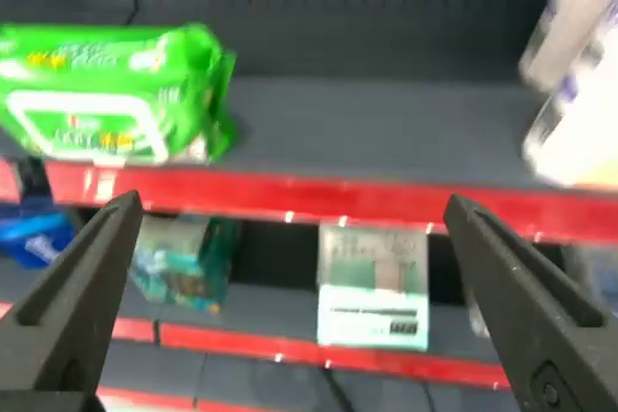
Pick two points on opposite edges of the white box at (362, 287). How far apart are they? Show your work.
Physical span ≈ 17.6 cm
Edge pixels: (317, 286), (428, 289)
Span in pixels = √((428 - 317)² + (289 - 286)²) = 111 px
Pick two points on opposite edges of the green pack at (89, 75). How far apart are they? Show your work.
Physical span ≈ 10.8 cm
Edge pixels: (89, 159), (90, 25)
Span in pixels = √((90 - 89)² + (159 - 25)²) = 134 px
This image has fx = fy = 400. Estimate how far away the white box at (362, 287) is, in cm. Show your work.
Distance from the camera = focal length × physical span / span in pixels = 400 × 17.6 / 111 = 63.4 cm
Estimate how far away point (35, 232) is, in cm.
68.5
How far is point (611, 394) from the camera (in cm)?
6.6
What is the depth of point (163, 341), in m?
0.705
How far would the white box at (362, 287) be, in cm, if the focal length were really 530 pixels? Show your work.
Distance from the camera = focal length × physical span / span in pixels = 530 × 17.6 / 111 = 84.0 cm
